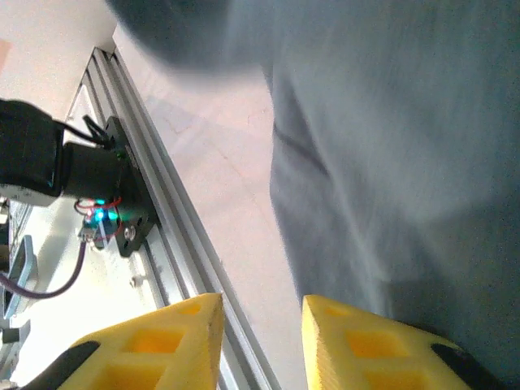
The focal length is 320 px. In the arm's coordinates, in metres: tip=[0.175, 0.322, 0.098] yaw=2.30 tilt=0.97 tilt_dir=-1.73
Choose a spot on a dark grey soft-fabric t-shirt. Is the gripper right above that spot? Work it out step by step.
Dark grey soft-fabric t-shirt: pixel (394, 93)
Where the gripper would land: (379, 294)
Offset right in the image ≈ 0.017 m
Offset up in the image ≈ 0.100 m
Image right, in the arm's axes = (cos(yaw), sin(yaw)) = (cos(2.30), sin(2.30)) = (-0.666, 0.746)
Image up, in the arm's axes = (-sin(yaw), cos(yaw)) = (-0.746, -0.666)
Move = offset right × image right + offset up × image up = 0.017 × (-0.666, 0.746) + 0.100 × (-0.746, -0.666) = (-0.086, -0.054) m
New position = tip + move = (0.175, 0.322) + (-0.086, -0.054) = (0.089, 0.268) m
Distance to move = √((-0.086)² + (-0.054)²) = 0.102 m
Lined up (within 0.02 m)? 0.102 ≥ 0.02, so no
